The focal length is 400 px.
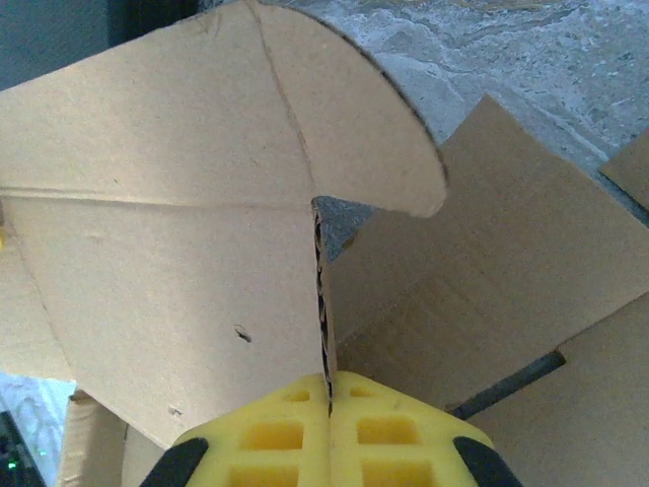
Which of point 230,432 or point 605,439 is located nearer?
point 230,432

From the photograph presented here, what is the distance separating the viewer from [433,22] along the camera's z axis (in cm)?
19.1

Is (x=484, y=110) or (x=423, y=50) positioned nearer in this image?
(x=484, y=110)

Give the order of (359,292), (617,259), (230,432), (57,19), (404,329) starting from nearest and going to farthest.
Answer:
(230,432)
(617,259)
(404,329)
(359,292)
(57,19)

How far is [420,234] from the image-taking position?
18.3 centimetres

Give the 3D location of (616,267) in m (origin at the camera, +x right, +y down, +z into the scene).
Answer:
(0.096, 0.008, 0.129)

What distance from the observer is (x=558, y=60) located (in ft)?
0.52

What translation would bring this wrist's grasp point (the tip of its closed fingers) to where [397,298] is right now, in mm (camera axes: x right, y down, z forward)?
(33, -9, 96)

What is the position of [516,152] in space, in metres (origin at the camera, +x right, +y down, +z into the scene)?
(0.072, -0.034, 0.148)

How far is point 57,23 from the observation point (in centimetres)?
29.1

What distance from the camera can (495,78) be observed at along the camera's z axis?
0.17 metres

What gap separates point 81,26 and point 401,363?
30.1 cm

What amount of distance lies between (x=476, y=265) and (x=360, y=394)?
9.7 centimetres

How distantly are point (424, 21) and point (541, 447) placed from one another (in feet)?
0.65

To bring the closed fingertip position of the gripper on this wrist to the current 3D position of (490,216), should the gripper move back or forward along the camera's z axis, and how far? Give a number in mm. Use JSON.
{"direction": "forward", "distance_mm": 60}

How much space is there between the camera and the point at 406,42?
19.9 centimetres

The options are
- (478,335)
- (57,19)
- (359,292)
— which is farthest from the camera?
(57,19)

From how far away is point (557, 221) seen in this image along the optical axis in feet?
0.44

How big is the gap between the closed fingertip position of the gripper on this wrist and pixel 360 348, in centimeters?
11.1

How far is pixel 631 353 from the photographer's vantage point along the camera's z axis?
0.432ft

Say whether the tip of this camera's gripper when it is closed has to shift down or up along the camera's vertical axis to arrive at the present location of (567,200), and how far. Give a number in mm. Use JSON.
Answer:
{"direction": "up", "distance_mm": 50}

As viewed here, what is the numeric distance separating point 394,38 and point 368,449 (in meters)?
0.20

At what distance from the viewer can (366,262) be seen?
208 mm

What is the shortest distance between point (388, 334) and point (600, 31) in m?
0.15

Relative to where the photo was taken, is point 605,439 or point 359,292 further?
point 359,292

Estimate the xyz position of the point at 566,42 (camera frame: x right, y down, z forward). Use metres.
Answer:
(0.097, -0.081, 0.158)

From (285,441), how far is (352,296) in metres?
0.14
